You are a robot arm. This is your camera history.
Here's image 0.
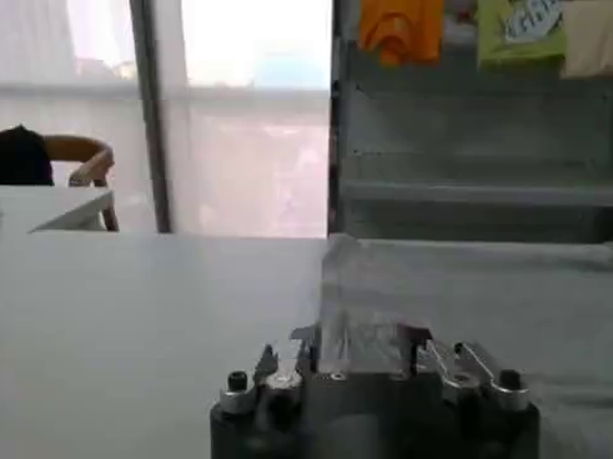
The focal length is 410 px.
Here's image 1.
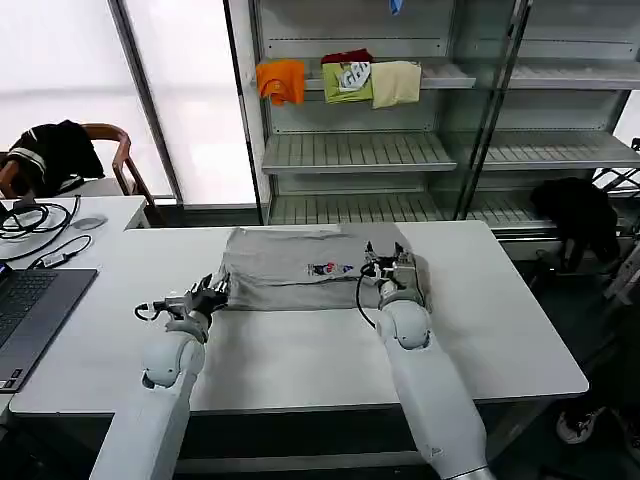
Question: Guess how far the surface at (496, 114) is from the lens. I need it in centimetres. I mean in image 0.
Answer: 127 centimeters

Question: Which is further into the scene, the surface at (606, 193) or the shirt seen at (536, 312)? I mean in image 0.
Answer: the surface at (606, 193)

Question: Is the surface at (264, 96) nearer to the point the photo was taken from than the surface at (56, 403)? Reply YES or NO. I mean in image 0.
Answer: NO

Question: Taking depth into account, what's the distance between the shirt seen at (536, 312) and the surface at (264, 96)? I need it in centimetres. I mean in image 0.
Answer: 138 centimeters

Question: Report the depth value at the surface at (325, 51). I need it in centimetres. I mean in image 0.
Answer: 144 centimeters

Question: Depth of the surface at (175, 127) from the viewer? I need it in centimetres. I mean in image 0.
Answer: 162 centimeters

